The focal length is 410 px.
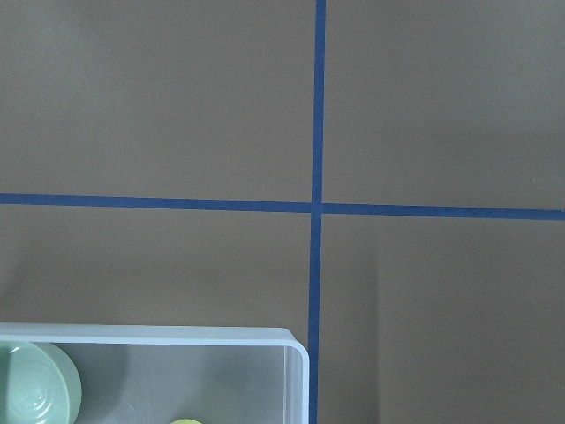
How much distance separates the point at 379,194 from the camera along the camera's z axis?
15.40 inches

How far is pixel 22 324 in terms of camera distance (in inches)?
14.33

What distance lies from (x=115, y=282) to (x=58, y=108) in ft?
0.59

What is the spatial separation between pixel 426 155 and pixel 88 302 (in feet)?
1.14

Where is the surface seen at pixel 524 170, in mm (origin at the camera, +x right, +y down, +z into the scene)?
(231, -42, 392)

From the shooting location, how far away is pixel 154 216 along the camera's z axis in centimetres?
39.0

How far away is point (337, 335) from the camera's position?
1.240ft

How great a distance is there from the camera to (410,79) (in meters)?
0.40

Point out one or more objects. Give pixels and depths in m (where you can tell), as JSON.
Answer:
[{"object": "cup", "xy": [186, 422]}, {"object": "bowl", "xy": [31, 393], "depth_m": 0.374}]

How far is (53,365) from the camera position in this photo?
37.0 cm

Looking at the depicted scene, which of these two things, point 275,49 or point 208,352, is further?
point 275,49

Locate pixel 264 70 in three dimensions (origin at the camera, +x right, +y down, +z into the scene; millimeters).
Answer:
(-18, -142, 404)

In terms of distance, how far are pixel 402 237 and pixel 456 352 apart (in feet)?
0.38

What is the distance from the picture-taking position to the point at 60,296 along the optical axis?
38.3cm

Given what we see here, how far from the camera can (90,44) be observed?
0.41 m

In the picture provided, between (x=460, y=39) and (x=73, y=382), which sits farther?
(x=460, y=39)

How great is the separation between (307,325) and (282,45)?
0.27 m
